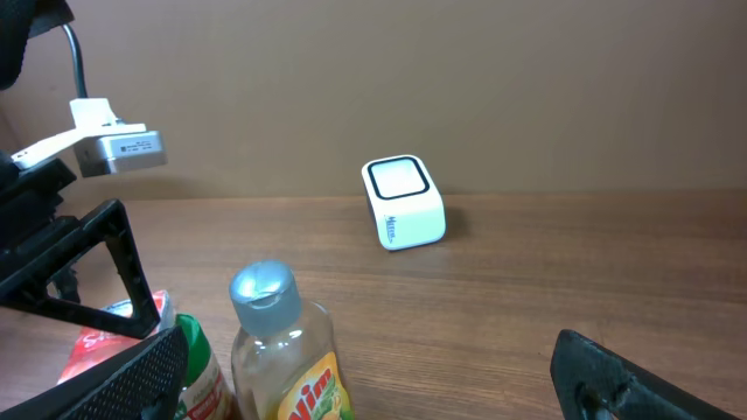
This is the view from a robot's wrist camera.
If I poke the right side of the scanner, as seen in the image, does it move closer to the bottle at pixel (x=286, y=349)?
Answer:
yes
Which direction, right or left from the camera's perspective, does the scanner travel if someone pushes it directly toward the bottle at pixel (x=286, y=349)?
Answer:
left
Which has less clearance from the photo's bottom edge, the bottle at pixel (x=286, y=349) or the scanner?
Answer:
the bottle
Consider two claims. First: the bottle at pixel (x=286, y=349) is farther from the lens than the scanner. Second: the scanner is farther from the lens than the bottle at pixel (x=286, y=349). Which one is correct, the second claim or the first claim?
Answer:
the second claim
